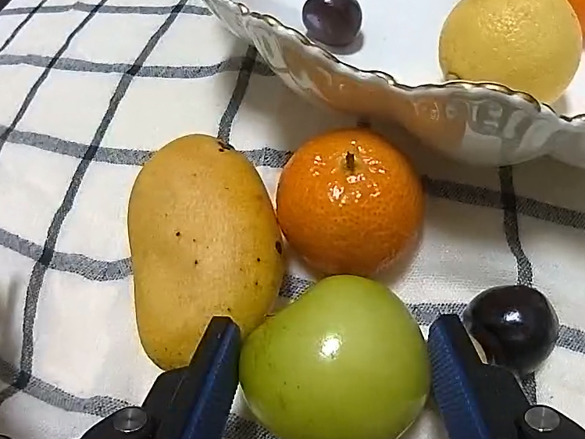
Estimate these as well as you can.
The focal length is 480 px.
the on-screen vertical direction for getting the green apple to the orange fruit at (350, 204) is up
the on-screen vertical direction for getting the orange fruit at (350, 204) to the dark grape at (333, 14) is up
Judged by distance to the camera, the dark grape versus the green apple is farther.
